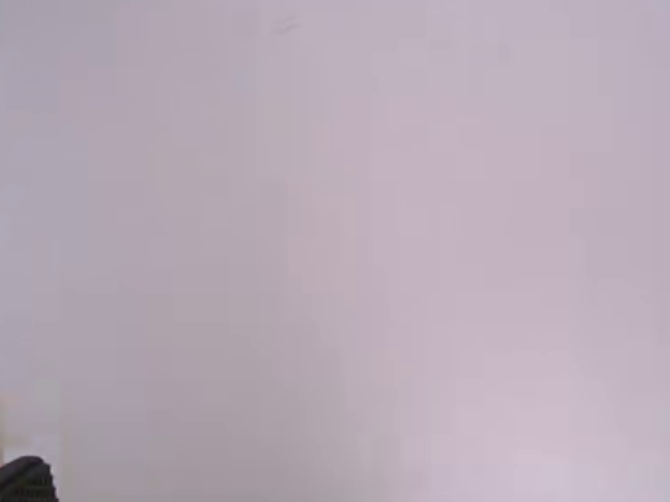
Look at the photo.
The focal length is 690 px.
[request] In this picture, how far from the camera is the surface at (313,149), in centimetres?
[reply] 32.2
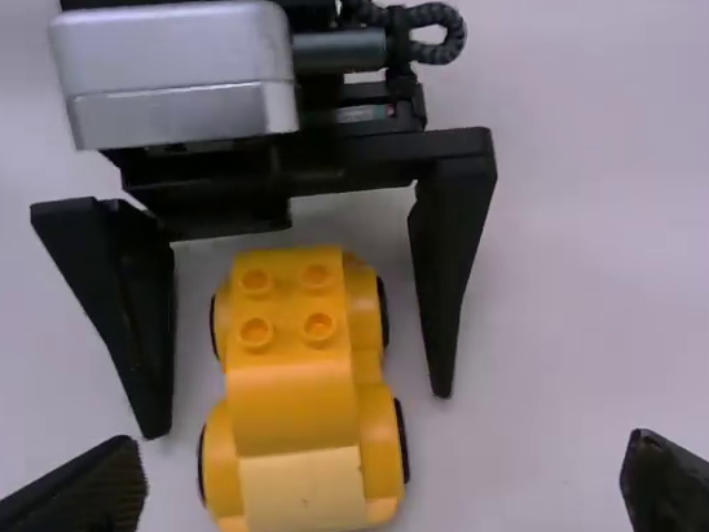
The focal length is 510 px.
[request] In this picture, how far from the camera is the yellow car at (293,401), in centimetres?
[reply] 13.0
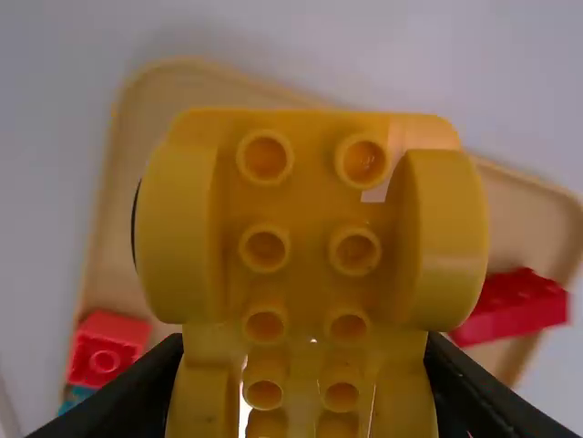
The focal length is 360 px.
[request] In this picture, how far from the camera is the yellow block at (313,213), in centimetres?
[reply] 6.4
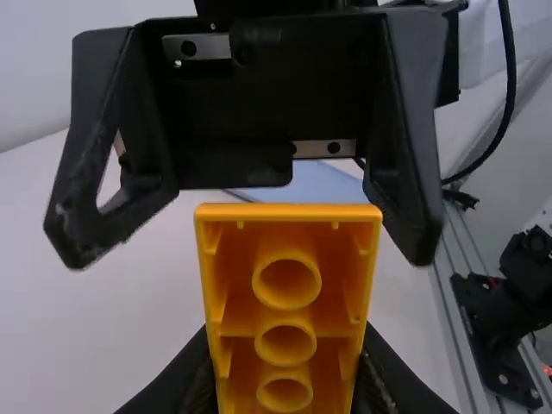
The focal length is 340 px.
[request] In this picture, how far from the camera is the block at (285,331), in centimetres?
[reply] 8.1
